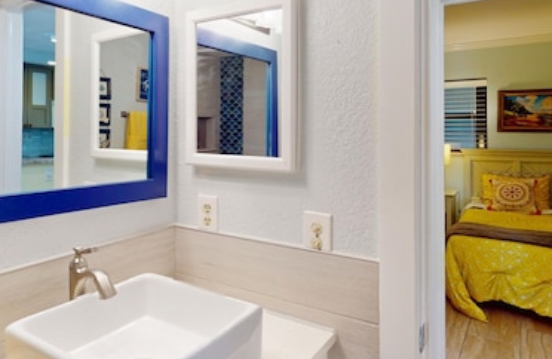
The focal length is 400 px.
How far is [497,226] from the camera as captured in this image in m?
3.24

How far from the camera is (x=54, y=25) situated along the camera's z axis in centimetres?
101

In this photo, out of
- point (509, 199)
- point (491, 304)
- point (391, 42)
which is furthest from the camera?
point (509, 199)

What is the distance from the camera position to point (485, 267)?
304cm

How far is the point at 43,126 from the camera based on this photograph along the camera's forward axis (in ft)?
3.40

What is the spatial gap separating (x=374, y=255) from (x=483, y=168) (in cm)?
399

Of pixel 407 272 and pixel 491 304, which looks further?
pixel 491 304

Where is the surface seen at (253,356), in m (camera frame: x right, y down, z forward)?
(-0.05, 0.38, 0.92)

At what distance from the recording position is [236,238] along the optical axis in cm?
128

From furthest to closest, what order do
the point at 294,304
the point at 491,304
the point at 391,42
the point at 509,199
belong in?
the point at 509,199 → the point at 491,304 → the point at 294,304 → the point at 391,42

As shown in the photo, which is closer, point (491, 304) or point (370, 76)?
point (370, 76)

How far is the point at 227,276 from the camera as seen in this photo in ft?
4.31

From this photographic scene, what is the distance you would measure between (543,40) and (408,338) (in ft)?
14.1

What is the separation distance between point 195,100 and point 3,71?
52 centimetres

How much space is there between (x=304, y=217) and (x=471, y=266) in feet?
8.01

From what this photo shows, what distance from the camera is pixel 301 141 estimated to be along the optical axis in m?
1.13

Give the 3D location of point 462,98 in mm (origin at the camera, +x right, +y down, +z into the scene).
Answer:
(2164, -957, 4559)

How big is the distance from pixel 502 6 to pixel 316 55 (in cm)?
272

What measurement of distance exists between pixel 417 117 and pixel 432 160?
107cm

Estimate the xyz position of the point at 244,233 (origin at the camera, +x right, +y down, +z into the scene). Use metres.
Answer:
(-0.10, 0.16, 1.27)

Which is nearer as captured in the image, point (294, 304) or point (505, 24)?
point (294, 304)

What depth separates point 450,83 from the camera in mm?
4553

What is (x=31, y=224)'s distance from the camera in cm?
101
